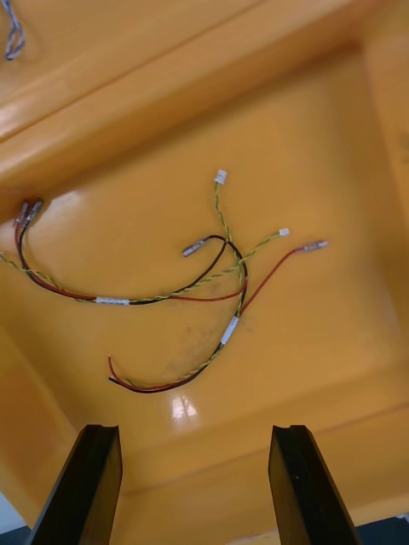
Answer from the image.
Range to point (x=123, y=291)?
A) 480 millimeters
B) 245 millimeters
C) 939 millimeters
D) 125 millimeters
B
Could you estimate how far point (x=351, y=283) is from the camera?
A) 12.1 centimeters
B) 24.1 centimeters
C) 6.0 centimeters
B
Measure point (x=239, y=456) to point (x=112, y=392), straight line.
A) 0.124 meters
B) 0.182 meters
A
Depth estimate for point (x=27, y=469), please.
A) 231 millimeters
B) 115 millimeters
A
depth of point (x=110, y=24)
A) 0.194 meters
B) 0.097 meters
A
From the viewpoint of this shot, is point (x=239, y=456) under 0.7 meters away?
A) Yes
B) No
A
